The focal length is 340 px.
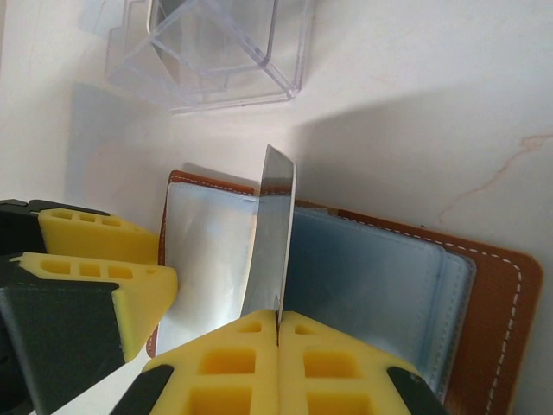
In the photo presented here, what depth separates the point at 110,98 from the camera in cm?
25.7

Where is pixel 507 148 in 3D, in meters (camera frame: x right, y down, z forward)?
(0.061, -0.016, 0.089)

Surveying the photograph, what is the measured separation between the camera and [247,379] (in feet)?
0.197

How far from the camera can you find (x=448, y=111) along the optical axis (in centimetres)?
9.9

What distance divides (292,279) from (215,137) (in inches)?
3.44

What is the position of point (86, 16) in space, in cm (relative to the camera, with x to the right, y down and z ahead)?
(-16.9, -17.1, 30.2)

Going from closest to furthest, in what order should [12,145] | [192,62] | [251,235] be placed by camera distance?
1. [251,235]
2. [192,62]
3. [12,145]

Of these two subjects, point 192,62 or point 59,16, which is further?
point 59,16

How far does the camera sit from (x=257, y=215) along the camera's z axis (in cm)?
13.4

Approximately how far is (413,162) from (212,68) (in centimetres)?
11.7

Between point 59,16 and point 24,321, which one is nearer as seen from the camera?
point 24,321

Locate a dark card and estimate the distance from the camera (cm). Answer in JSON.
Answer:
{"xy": [272, 251], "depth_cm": 9.8}

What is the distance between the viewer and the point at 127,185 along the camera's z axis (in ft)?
0.749

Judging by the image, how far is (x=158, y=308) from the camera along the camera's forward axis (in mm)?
152

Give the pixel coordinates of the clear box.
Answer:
[217, 52]

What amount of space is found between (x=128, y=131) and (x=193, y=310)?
0.140 metres

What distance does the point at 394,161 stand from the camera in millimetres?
109

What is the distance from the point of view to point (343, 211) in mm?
119

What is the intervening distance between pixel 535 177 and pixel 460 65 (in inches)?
1.50
